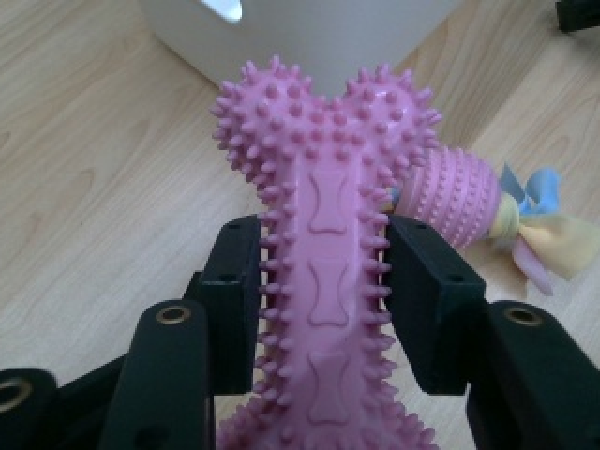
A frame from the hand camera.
The surface at (135,122) lies at roughly 271 millimetres from the camera.
The z-distance from the camera to the surface at (334,195) is 82 millimetres.
Checking the surface at (597,152) against the surface at (599,231), the one with less depth is the surface at (599,231).
The camera depth at the surface at (509,51) is 313 millimetres.
Measured from the camera, the surface at (90,40) is 291 millimetres away.
The distance from the camera to the surface at (561,49) is 317 millimetres.
